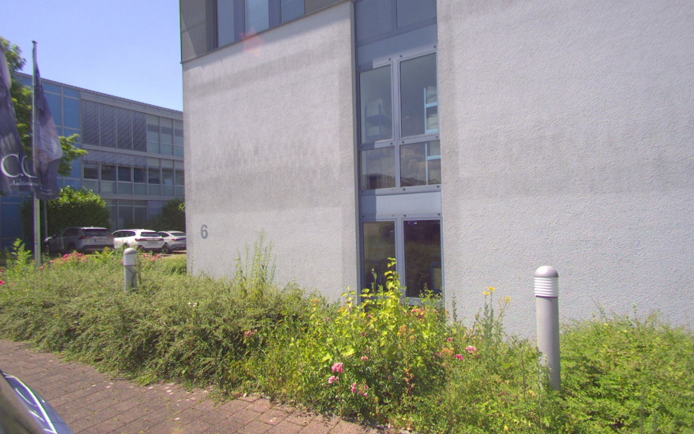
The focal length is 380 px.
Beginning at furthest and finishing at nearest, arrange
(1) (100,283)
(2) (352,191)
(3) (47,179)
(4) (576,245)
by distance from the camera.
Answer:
1. (3) (47,179)
2. (2) (352,191)
3. (4) (576,245)
4. (1) (100,283)

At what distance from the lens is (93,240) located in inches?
749

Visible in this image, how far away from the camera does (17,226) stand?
81.1 ft

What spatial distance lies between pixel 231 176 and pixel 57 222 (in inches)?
780

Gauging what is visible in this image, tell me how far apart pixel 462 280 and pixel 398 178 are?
2.33 m

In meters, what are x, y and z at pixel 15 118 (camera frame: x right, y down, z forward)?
(-7.34, -2.11, 8.26)

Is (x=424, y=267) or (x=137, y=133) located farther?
(x=137, y=133)

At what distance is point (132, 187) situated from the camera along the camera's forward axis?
101 feet

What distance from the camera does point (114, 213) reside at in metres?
29.9

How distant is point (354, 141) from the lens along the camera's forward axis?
8.17 m

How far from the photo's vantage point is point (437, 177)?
7.60 m

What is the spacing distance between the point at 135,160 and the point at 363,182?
29.1 m

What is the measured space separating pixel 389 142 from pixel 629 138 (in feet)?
13.1

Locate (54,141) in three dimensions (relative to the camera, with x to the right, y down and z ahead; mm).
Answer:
(-7955, -1985, 10153)

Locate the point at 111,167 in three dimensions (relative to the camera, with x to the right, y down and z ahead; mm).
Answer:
(-18609, -3818, 29640)

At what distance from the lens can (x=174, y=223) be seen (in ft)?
98.2

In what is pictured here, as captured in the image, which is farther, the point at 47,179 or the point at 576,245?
the point at 47,179

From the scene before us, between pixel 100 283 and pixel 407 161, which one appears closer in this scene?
pixel 100 283

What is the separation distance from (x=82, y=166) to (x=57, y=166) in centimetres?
2182

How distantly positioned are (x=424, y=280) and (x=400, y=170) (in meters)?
3.73

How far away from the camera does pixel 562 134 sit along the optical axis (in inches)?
245

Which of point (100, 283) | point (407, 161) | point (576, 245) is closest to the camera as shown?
point (100, 283)

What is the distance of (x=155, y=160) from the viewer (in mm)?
32993
